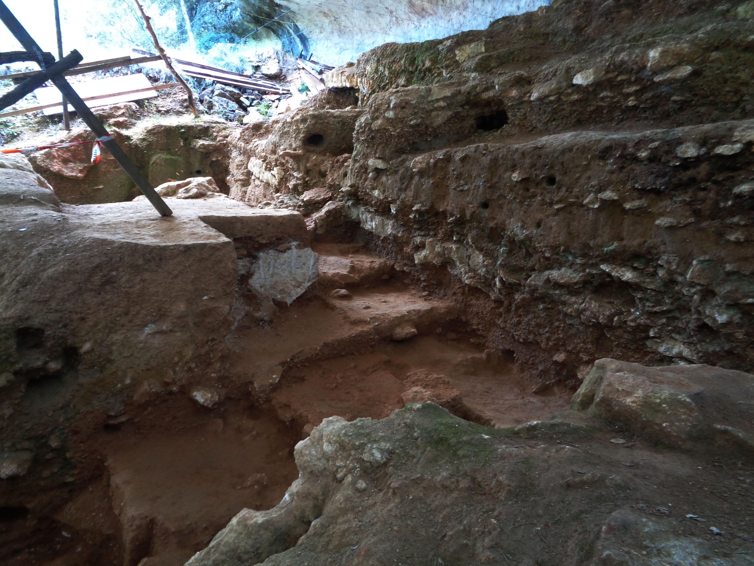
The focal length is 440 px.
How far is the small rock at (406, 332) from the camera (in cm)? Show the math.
Opposite edges: (391, 339), (416, 329)
Physical span ≈ 21.3 cm
Span in the image = sqrt((416 - 391)^2 + (339 - 329)^2) = 27 px
Distance from the camera = focal length * physical span / span in the image = 440 * 21.3 / 27 = 347.1 cm
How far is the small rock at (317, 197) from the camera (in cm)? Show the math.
Opposite edges: (300, 197), (331, 194)
Physical span ≈ 38.2 cm
Span in the image = sqrt((331 - 300)^2 + (197 - 194)^2) = 31 px
Distance from the camera = focal length * physical span / span in the image = 440 * 38.2 / 31 = 542.2 cm
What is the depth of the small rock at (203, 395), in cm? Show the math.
Opposite edges: (190, 396), (219, 396)
Physical span ≈ 18.1 cm
Span in the image = 219 - 190 = 29 px
Distance from the camera = focal length * physical span / span in the image = 440 * 18.1 / 29 = 274.6 cm
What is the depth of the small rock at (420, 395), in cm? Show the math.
Opposite edges: (401, 396), (434, 395)
Physical span ≈ 21.0 cm
Span in the image = sqrt((434 - 401)^2 + (396 - 395)^2) = 33 px
Distance from the camera = focal length * physical span / span in the image = 440 * 21.0 / 33 = 280.0 cm
